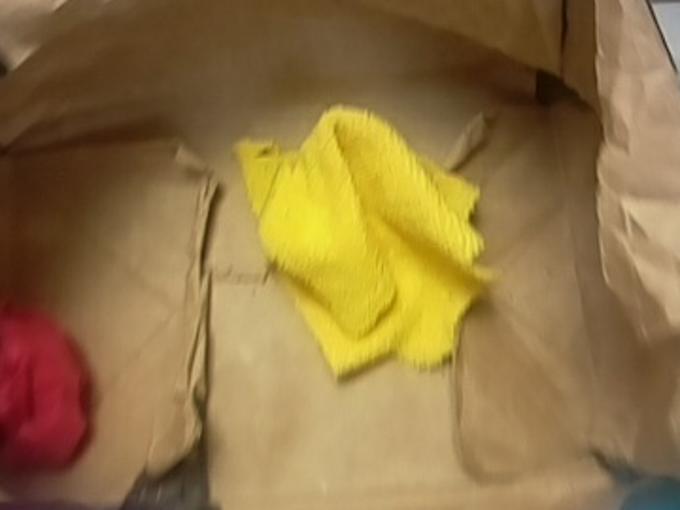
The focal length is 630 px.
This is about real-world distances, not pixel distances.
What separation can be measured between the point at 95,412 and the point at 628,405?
0.669ft

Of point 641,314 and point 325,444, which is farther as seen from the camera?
point 325,444

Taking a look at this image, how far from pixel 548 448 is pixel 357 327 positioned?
0.09 m

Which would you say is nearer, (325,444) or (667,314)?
(667,314)

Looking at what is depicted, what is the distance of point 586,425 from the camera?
0.23m

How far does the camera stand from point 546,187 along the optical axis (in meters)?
0.26

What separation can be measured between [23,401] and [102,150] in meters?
0.11

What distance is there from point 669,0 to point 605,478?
0.674 feet

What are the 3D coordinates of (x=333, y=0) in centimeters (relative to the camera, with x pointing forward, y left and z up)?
(24.2, 0.3, 9.6)

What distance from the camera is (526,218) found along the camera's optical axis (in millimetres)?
256

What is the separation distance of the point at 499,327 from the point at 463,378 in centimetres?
2.5

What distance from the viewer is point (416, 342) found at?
0.804 ft

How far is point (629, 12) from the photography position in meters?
0.15

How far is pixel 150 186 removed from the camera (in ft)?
0.87

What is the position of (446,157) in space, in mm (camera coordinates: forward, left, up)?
(263, -44, 40)

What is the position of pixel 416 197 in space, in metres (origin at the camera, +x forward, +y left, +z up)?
(0.217, -0.026, 0.020)

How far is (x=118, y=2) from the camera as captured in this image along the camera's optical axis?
18.7 cm

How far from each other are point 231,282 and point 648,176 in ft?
0.53

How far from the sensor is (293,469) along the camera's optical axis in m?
0.24

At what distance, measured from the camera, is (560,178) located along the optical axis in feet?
0.84

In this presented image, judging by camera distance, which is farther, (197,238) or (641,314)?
(197,238)
